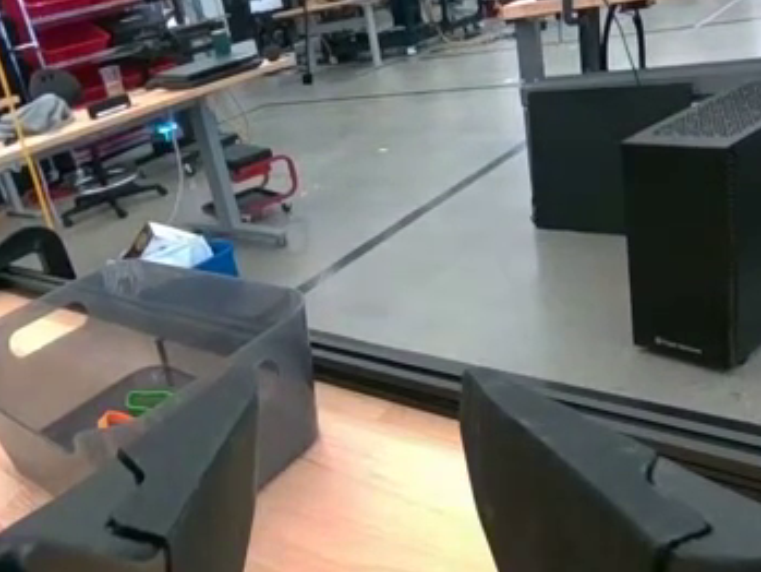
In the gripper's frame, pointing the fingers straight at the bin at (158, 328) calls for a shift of 10 centimetres left and 15 centimetres down.
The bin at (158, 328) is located 40 centimetres from the end effector's fingertips.
